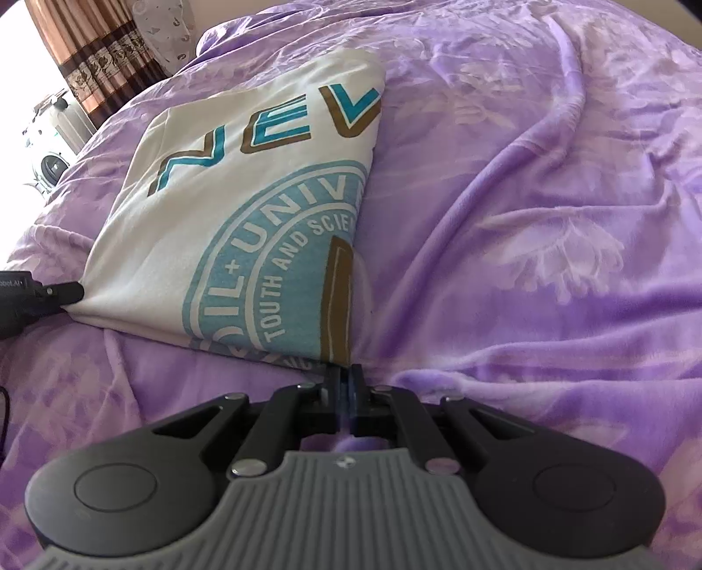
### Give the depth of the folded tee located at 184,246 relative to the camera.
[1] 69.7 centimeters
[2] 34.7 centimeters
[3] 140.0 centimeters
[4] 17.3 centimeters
[4]

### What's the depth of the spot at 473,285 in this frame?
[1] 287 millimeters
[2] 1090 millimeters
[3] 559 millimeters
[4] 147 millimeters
[4]

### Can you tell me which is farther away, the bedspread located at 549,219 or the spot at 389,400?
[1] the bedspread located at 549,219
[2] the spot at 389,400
[1]

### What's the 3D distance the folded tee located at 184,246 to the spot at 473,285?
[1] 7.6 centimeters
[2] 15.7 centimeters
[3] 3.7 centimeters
[2]

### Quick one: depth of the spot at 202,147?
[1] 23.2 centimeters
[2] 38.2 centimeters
[1]

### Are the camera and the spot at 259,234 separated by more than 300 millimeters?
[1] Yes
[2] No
[2]

